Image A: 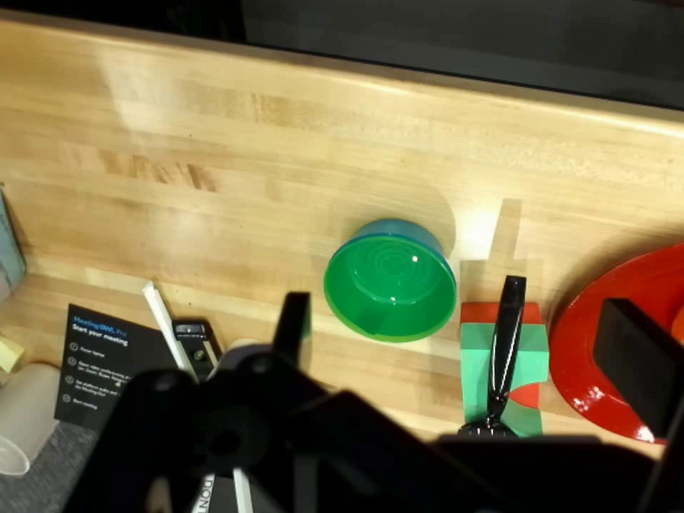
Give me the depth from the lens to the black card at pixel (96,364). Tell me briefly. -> Estimated at 27.1 inches.
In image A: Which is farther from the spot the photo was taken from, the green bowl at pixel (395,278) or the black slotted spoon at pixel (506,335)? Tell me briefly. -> The green bowl, by depth.
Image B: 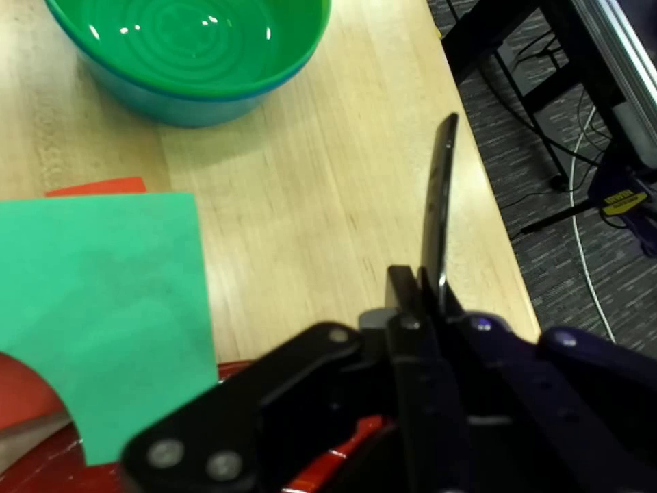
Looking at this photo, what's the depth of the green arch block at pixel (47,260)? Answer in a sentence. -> I'd estimate 5.6 inches.
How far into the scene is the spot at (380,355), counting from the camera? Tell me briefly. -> Roughly 4.7 inches from the viewpoint.
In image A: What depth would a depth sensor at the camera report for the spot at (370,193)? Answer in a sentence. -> I'd say 18.7 inches.
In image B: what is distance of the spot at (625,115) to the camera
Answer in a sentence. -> It's roughly 20.8 inches from the lens.
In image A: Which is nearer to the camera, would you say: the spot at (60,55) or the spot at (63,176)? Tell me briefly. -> the spot at (60,55)
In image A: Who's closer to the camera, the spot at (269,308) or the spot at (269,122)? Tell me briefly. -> The spot at (269,122), it seems.
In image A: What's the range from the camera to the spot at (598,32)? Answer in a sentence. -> It's roughly 49.1 inches from the lens.
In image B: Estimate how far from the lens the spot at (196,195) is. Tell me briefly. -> 9.6 inches from the camera.
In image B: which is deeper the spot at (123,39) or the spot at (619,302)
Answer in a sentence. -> The spot at (619,302) is the farther one.
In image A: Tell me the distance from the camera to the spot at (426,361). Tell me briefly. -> 23.0 inches, roughly.
